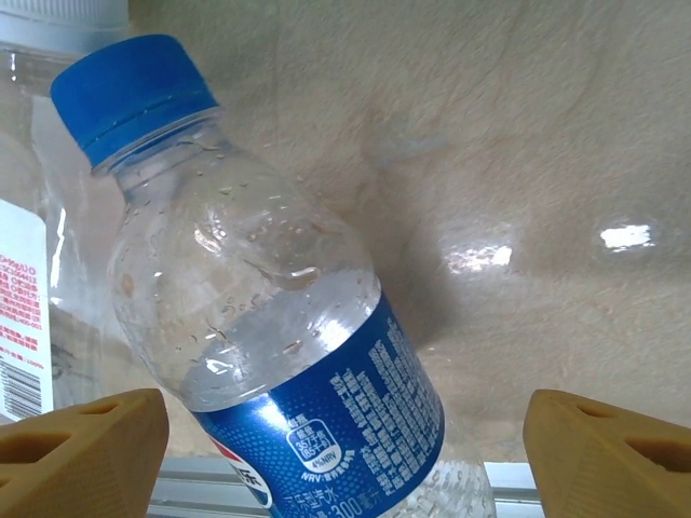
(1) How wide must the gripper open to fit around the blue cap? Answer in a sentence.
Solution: The blue cap has a width of 1.7 cm.
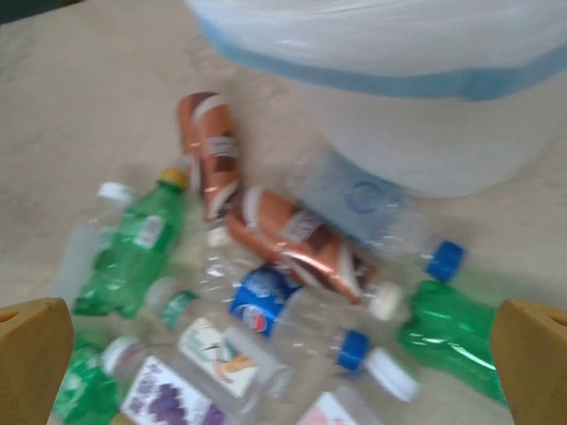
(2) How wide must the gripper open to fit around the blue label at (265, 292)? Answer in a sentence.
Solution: The blue label at (265, 292) has a width of 3.8 cm.
